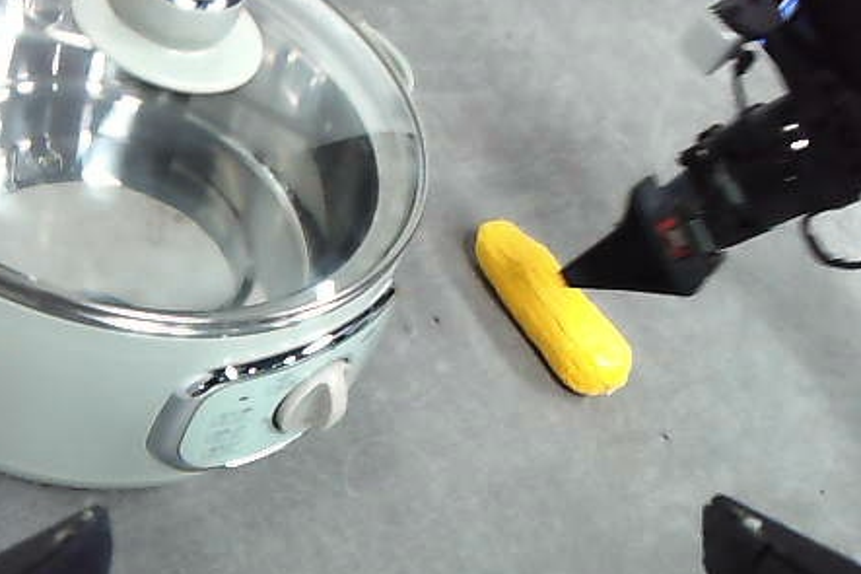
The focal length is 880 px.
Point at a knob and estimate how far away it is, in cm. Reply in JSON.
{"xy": [313, 403], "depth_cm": 35.4}
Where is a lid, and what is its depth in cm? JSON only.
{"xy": [172, 174], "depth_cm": 45.4}
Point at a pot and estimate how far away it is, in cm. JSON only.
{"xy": [107, 170], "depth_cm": 44.8}
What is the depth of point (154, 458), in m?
0.35
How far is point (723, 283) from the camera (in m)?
0.68
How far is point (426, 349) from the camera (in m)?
0.52
